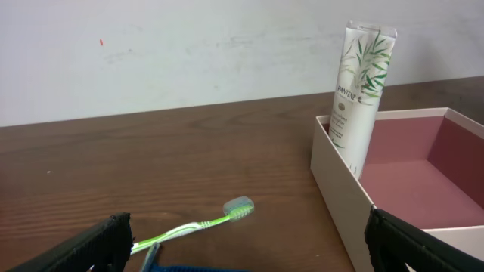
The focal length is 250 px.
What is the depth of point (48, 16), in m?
0.48
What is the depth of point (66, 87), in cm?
55.0
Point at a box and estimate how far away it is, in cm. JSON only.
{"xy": [420, 181], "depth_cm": 35.0}
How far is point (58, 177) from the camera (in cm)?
40.1
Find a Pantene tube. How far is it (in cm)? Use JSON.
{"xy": [370, 38], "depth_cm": 24.2}
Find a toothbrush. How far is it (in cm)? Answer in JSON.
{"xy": [239, 207], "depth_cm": 31.7}
